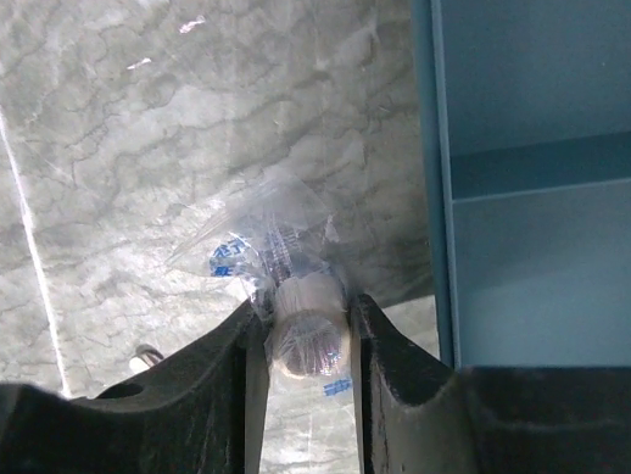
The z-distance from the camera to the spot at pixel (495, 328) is 14.9 cm.
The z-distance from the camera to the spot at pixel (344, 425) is 18.1 cm.
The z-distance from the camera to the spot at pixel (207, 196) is 13.7 cm.
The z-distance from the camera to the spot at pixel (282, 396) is 17.6 cm.
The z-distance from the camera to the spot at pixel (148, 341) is 16.9 cm.
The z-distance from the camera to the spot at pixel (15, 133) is 13.3 cm.
